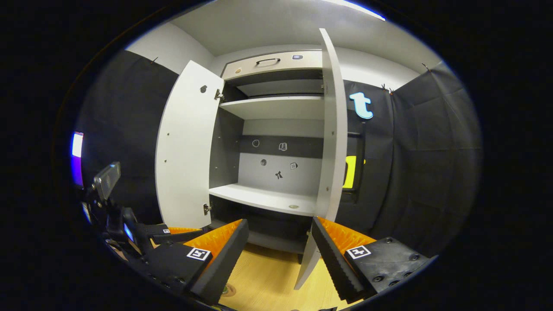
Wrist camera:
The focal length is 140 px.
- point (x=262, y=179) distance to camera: 72.7 centimeters
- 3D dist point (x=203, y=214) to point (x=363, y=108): 128.6 centimeters
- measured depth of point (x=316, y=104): 47.9 centimeters
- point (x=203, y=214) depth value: 50.3 centimeters
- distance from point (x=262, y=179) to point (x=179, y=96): 59.3 centimeters
